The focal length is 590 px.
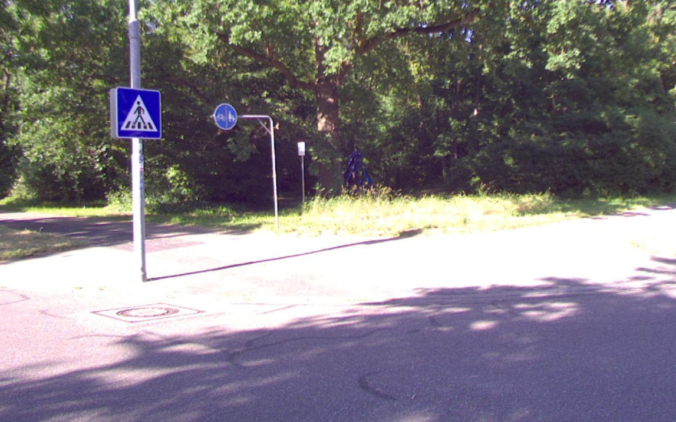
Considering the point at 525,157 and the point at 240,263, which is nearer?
the point at 240,263

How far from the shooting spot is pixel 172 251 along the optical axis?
40.0 feet

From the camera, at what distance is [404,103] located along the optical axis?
1708 inches

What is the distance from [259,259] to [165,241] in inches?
147

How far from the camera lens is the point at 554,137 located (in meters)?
28.0

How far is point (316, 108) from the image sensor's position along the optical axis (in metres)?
24.1

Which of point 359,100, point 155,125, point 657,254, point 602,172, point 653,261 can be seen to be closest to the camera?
point 155,125

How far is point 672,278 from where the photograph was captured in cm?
923

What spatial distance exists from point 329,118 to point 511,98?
13744 millimetres

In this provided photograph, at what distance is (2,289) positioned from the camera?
344 inches

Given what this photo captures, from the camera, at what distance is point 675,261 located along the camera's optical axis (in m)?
10.6

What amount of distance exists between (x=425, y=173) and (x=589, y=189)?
54.6 ft

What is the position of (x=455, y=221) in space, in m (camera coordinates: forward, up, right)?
(16.84, -0.28, 3.30)

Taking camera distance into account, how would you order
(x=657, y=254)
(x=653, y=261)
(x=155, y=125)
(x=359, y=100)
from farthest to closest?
(x=359, y=100), (x=657, y=254), (x=653, y=261), (x=155, y=125)

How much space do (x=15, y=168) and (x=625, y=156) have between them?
32332 mm

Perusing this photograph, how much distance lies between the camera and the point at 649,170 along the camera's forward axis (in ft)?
87.7

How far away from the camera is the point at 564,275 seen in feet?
31.0

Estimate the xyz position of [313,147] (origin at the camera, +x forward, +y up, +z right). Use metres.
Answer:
(25.78, 2.73, -1.09)

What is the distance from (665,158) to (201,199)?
67.1ft

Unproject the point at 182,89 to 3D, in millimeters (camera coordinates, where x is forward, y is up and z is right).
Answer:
(23046, 4729, -6230)

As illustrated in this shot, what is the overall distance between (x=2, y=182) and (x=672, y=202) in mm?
34667

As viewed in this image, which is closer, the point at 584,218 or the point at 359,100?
the point at 584,218

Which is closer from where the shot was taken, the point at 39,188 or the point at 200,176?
the point at 200,176
